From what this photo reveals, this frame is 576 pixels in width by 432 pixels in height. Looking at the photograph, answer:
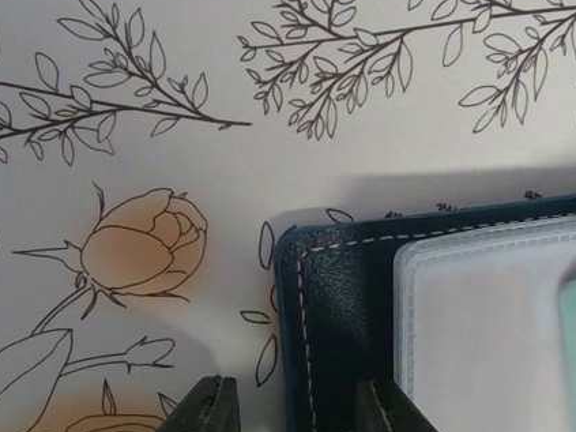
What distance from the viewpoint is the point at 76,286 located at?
0.290 feet

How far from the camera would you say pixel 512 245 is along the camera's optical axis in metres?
0.101

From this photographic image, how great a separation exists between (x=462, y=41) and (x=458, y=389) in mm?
60

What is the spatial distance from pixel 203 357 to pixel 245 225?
0.074ft

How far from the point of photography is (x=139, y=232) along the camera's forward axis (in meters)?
0.090

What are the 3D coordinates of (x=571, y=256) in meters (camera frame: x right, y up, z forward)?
(0.050, -0.007, 0.103)

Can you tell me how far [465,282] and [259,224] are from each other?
3.6cm

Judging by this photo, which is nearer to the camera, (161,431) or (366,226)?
(161,431)

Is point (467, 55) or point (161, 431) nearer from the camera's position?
point (161, 431)

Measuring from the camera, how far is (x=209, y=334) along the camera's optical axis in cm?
9.6

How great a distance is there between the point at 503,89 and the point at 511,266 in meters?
0.031

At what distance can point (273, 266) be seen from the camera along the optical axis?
0.319ft

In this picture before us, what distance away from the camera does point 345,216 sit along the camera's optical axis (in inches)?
3.92

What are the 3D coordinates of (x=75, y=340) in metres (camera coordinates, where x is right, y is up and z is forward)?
(-0.032, -0.019, 0.090)

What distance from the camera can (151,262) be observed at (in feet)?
0.299

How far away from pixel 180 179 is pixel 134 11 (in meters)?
0.025

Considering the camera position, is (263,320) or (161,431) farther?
(263,320)

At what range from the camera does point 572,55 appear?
10.7cm

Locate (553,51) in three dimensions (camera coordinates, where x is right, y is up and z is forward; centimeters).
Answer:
(4.8, 3.0, 10.6)

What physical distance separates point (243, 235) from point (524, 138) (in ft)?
0.181

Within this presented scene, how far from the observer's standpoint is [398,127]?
99mm
